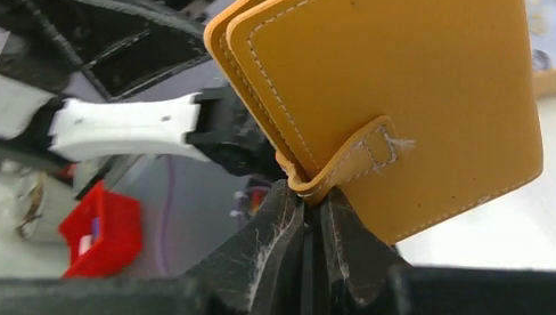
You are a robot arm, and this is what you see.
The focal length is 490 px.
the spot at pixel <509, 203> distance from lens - 16 inches.
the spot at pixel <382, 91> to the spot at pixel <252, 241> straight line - 2 inches.
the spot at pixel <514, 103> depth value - 5 inches.
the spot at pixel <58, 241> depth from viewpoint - 112 inches.
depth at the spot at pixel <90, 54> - 10 inches.
